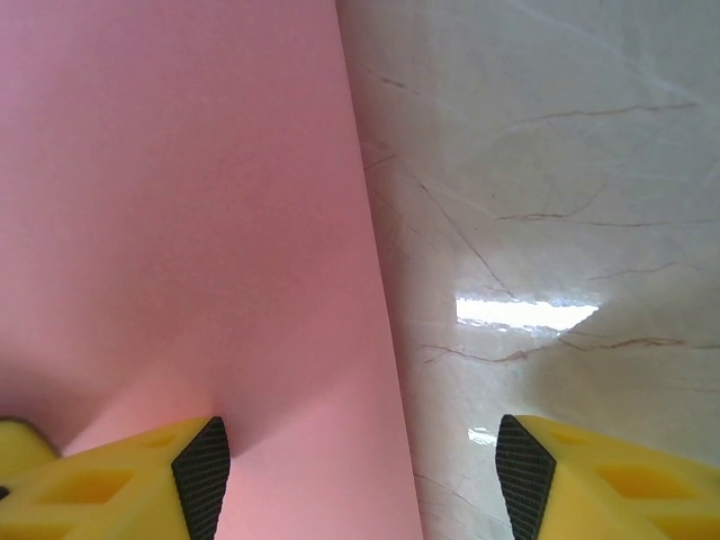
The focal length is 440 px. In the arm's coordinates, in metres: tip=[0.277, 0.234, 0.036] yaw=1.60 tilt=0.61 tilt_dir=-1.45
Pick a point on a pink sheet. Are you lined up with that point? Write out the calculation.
Pink sheet: pixel (188, 267)
Going straight down, the gripper lands at: (421, 366)
Gap right in the image ≈ -0.033 m
Gap up in the image ≈ 0.036 m
Image right, in the arm's axes = (cos(yaw), sin(yaw)) = (cos(1.60), sin(1.60)) = (-0.029, 1.000)
Image up, in the arm's axes = (-sin(yaw), cos(yaw)) = (-1.000, -0.029)
Move = gap right × image right + gap up × image up = -0.033 × (-0.029, 1.000) + 0.036 × (-1.000, -0.029) = (-0.035, -0.034) m
Target = tip + move = (0.277, 0.234) + (-0.035, -0.034) = (0.242, 0.200) m
Length of the move = √((-0.035)² + (-0.034)²) = 0.049 m
Lined up (within 0.02 m)? 0.049 ≥ 0.02, so no
